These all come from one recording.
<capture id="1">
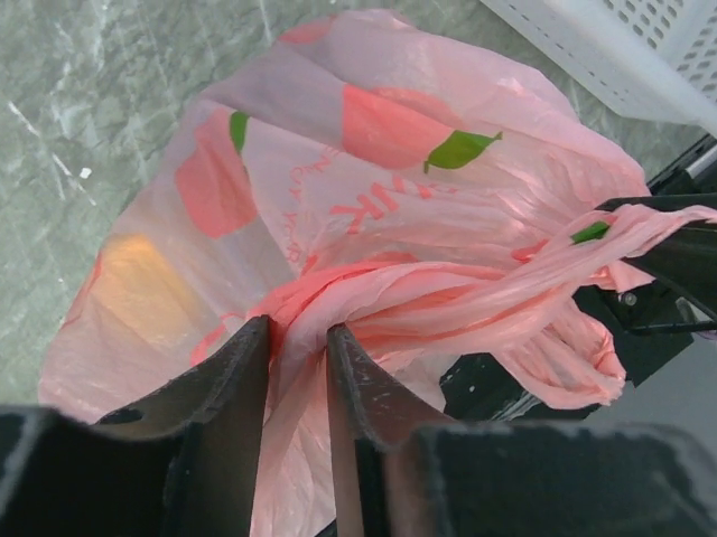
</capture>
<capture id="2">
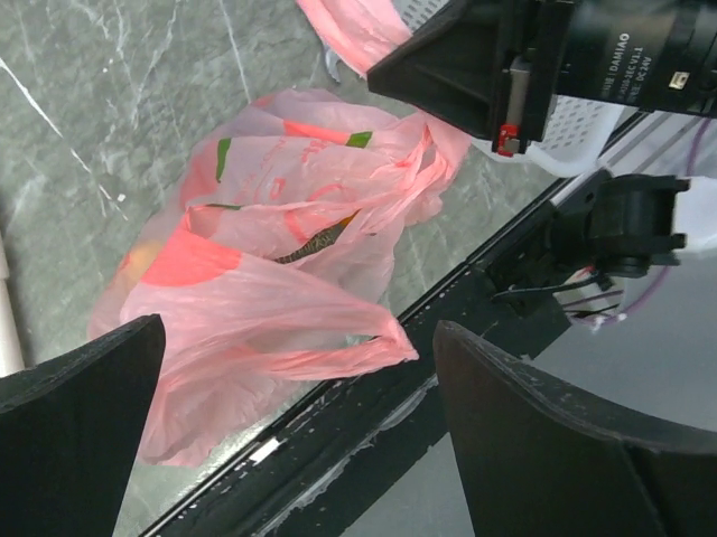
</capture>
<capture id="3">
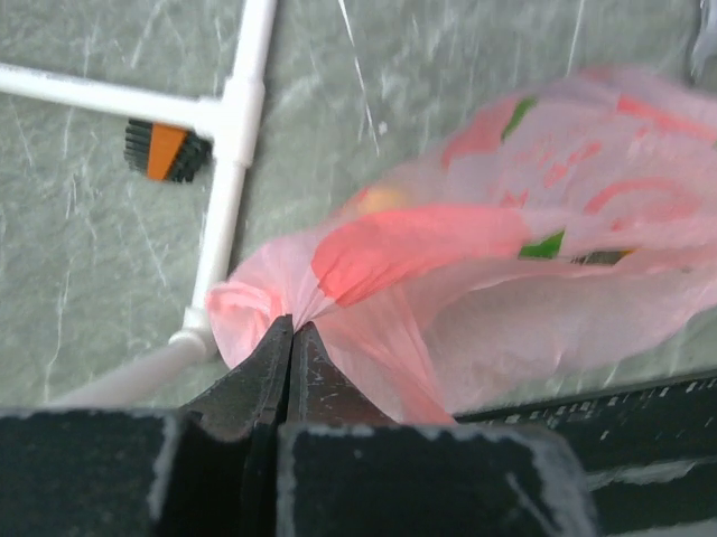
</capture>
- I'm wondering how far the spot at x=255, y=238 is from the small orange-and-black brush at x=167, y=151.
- ~10.7 centimetres
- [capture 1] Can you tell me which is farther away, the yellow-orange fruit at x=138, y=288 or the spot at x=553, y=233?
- the yellow-orange fruit at x=138, y=288
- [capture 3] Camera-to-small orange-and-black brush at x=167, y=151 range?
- ~40.6 centimetres
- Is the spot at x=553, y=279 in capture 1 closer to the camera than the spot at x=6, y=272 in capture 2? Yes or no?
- yes
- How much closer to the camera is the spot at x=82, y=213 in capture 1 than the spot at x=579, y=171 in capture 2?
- 15.1 centimetres
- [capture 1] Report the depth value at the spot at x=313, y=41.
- ~25.0 centimetres
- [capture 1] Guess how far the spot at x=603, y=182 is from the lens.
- ~18.3 centimetres
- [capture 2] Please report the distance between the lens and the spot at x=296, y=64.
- ~48.8 centimetres
